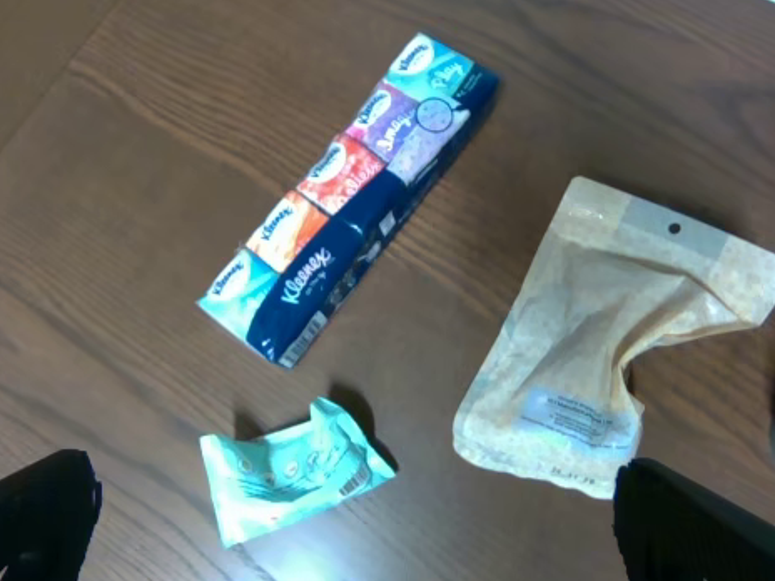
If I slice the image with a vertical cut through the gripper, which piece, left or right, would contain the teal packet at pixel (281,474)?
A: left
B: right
A
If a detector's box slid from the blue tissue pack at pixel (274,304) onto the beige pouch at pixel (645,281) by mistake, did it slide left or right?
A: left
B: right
B
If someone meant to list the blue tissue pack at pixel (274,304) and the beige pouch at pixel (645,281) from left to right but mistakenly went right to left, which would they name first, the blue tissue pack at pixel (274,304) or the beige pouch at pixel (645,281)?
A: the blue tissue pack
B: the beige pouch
B
